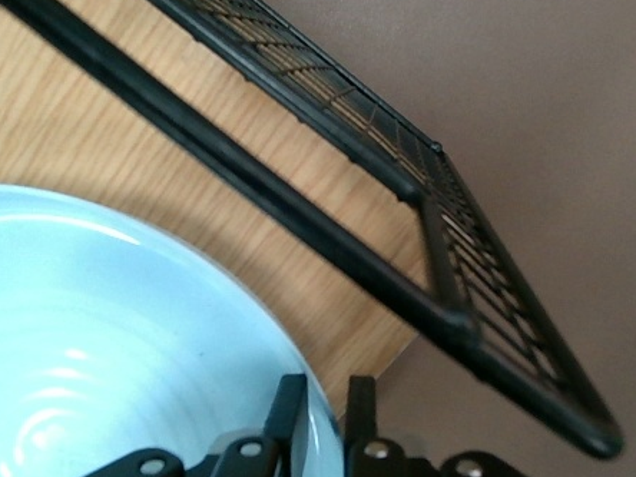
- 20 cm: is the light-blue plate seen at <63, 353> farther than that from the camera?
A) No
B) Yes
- A
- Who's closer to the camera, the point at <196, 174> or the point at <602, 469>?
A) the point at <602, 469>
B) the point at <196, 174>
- B
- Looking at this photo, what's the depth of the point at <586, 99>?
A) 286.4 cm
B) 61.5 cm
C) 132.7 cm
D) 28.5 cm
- D
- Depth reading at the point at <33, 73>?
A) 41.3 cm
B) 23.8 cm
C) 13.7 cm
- C
